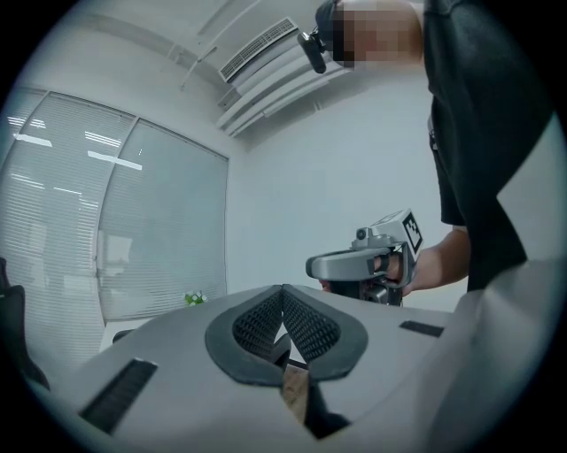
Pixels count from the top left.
[request] distance camera the point at <340, 121>
[reply] 103.3 centimetres
[request] Could you estimate how far the point at <257, 175> is from the camera?
[reply] 152.8 centimetres
[request] Less than 200 centimetres between the lens and the point at <342, 118>?
[reply] yes
[request] What's the camera's distance to the point at <177, 126>?
[reply] 92.2 centimetres
